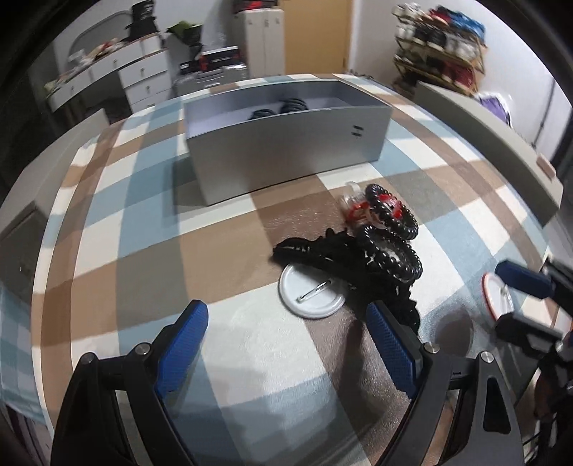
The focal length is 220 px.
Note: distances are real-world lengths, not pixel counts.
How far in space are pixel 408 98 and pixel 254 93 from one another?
63.49 inches

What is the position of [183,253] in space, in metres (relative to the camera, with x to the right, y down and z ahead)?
(-0.074, 0.006, 0.147)

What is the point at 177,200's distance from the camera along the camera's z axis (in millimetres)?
177

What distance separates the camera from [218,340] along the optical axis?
0.376 ft

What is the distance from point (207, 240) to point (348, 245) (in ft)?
0.321

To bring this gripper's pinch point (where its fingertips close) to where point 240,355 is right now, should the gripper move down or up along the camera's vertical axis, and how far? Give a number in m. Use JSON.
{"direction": "down", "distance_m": 0.027}

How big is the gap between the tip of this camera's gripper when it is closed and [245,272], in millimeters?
33

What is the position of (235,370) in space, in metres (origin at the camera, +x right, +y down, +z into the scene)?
(-0.028, 0.069, 0.105)

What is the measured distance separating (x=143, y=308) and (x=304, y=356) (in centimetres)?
11.0

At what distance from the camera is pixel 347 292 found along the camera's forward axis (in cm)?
12.9

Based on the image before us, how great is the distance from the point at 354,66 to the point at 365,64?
18.9 cm

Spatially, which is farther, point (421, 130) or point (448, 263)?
point (421, 130)

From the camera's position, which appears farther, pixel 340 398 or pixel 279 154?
pixel 279 154

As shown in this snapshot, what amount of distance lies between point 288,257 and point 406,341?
0.085 meters

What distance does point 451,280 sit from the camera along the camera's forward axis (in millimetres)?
132

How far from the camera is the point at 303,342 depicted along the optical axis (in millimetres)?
115

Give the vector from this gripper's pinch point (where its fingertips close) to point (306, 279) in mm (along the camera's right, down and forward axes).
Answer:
(12, -14, 3)

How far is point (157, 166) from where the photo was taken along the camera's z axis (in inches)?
8.30

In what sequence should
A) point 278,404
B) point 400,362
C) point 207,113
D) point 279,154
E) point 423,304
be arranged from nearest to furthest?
point 400,362 < point 278,404 < point 423,304 < point 279,154 < point 207,113

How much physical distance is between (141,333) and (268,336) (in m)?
0.085

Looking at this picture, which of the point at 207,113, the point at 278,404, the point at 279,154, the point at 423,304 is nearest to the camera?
the point at 278,404

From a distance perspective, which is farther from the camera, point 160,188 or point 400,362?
point 160,188

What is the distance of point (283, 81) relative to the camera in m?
0.380

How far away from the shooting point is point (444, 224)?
0.529ft

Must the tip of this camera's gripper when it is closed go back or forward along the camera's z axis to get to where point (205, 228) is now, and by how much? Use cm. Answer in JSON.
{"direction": "forward", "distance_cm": 2.9}

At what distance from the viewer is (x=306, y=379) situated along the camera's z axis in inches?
4.05

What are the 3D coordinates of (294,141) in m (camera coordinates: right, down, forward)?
(0.006, -0.077, 0.151)
